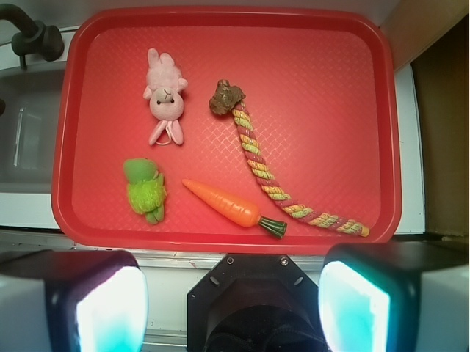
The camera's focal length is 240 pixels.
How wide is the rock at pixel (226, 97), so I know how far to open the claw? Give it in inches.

Around 1.6 inches, I'd say.

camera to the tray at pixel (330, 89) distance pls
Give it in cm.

About 31.5 centimeters.

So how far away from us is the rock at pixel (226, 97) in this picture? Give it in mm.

It's 284 millimeters away.

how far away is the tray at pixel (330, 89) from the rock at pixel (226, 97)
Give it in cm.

The distance is about 14.3 centimeters.

